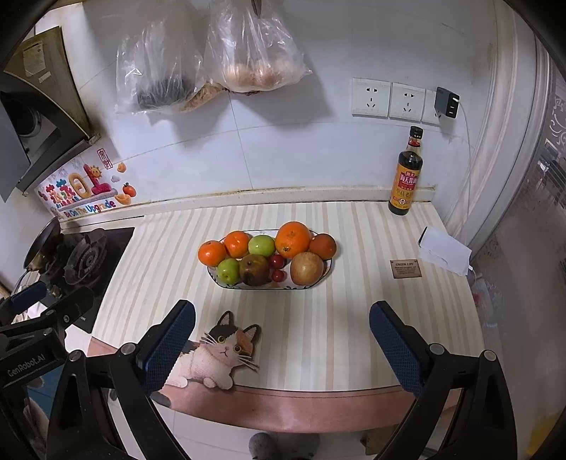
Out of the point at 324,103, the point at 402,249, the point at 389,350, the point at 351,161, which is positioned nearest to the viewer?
the point at 389,350

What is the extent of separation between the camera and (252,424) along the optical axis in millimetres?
279

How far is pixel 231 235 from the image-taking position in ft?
1.601

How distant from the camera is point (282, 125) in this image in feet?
1.479

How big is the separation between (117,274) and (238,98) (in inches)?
23.52

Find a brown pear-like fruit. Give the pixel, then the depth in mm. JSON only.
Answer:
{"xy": [306, 267], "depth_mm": 393}

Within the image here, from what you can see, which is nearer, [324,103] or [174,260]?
[324,103]

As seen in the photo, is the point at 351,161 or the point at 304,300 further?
the point at 351,161

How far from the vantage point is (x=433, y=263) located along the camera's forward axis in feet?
1.422

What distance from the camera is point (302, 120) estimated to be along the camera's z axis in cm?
43.9

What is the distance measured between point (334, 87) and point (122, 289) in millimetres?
736

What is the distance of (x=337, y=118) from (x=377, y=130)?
10.1 cm

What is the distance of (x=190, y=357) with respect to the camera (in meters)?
0.370

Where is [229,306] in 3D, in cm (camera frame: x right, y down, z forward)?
(-10.9, 14.0, 44.0)

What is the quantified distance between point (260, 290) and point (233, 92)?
433 mm

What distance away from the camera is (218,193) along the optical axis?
0.623m

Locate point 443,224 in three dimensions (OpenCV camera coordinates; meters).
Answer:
(0.468, -0.046, 0.502)

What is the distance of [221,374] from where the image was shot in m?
0.346

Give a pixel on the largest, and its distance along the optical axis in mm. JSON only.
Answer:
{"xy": [293, 240], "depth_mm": 434}
